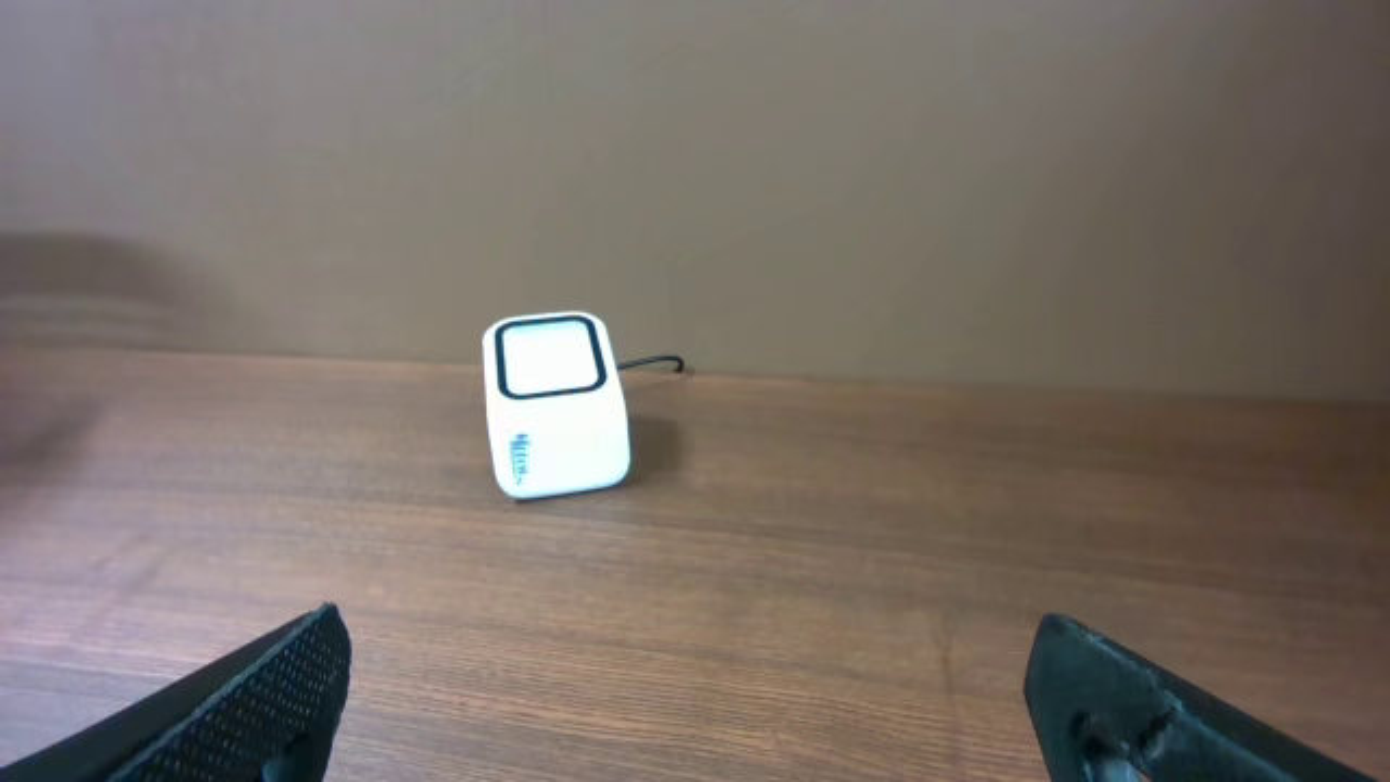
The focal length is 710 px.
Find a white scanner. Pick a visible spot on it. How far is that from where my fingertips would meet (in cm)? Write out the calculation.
Where the fingertips would meet: pixel (686, 648), depth ≈ 9.5 cm
White scanner: pixel (557, 411), depth ≈ 46.2 cm
Forward = object depth - fingertip depth = 46.2 - 9.5 = 36.7 cm
Right of the fingertips ≈ -8.5 cm
Down from the fingertips ≈ -2.0 cm
Distance = √(forward² + right² + down²) = √(36.7² + (-8.5)² + (-2.0)²) = 37.7 cm
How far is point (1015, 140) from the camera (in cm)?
53.1
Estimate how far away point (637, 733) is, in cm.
30.8
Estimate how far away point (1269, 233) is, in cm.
53.2
